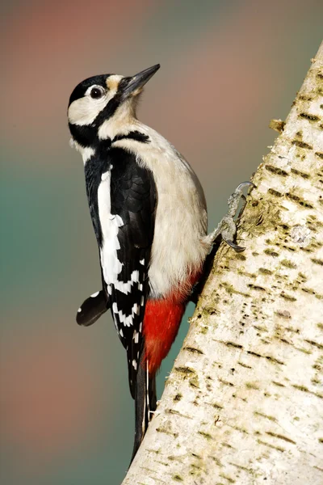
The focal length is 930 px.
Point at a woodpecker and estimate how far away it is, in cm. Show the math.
Pixel: (139, 225)
Edge pixels: (119, 77), (132, 458)
Size in pixels = √((132 − 119)² + (458 − 77)²) = 381 px
True size ≈ 21.0 cm
Depth = focal length × true size ÷ size in pixels = 930 × 21.0 ÷ 381 = 51.3 cm
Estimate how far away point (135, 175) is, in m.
0.503
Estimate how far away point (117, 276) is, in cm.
51.4
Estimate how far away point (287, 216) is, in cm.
41.1
